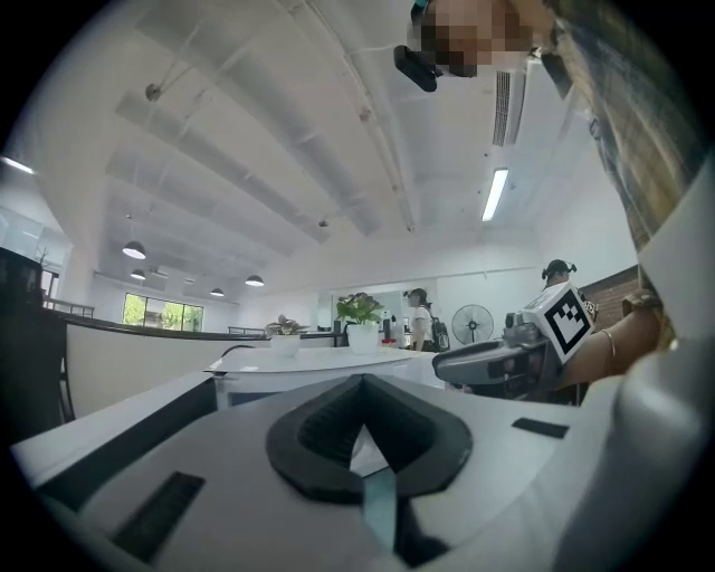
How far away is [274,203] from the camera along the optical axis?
10.553 ft

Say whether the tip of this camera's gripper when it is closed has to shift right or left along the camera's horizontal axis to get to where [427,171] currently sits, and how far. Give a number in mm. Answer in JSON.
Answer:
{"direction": "right", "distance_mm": 1122}

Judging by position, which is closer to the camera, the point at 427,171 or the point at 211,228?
the point at 427,171

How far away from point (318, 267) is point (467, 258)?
3.82 metres

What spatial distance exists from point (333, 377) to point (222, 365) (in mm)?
168

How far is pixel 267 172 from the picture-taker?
2491 millimetres

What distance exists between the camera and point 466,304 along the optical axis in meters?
3.17

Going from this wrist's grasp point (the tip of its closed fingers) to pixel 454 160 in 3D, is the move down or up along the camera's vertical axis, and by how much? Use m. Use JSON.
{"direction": "up", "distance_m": 2.036}

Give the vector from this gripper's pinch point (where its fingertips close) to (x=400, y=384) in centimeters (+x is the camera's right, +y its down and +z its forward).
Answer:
(1.7, 0.5, -2.0)

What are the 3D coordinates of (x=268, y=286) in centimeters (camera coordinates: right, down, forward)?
(-303.7, -1.1, 526.1)

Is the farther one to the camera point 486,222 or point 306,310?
point 306,310

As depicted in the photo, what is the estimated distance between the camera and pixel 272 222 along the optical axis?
12.560ft

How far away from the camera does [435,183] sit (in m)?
2.59

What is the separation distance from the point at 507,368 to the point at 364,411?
143 millimetres

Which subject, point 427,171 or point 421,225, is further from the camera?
point 421,225

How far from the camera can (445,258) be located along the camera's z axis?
3.50 metres

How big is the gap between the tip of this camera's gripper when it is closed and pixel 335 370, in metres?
0.16

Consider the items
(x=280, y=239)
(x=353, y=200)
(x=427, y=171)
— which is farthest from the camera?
(x=280, y=239)

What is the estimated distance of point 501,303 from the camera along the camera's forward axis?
9.454ft

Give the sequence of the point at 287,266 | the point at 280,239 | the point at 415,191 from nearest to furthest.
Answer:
the point at 415,191 → the point at 280,239 → the point at 287,266

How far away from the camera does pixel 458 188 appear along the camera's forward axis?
2.58 metres

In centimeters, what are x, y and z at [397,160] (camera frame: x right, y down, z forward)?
(55.0, -183.3, 206.6)

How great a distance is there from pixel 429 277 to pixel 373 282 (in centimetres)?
130.3

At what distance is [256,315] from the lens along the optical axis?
5195mm

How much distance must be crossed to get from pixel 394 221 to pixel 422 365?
3975 mm

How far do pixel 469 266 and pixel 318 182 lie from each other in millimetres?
3456

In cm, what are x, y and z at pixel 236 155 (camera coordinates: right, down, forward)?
(-208.2, -222.9, 204.0)
